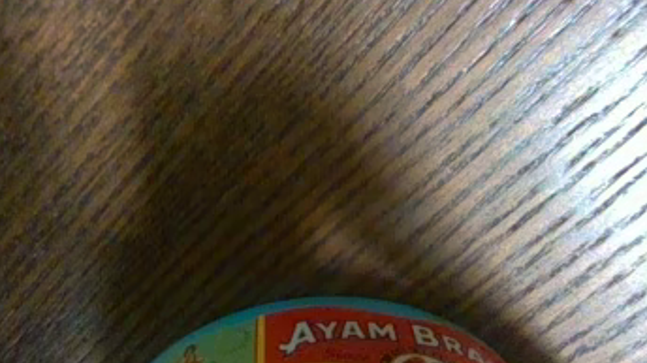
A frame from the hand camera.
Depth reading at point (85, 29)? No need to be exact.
The depth is 7 cm.

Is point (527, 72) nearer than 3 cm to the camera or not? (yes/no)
No

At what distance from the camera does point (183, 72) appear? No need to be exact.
Estimated at 7 cm.

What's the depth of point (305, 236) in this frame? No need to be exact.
Its depth is about 8 cm.

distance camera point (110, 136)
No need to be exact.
It's about 8 cm away.

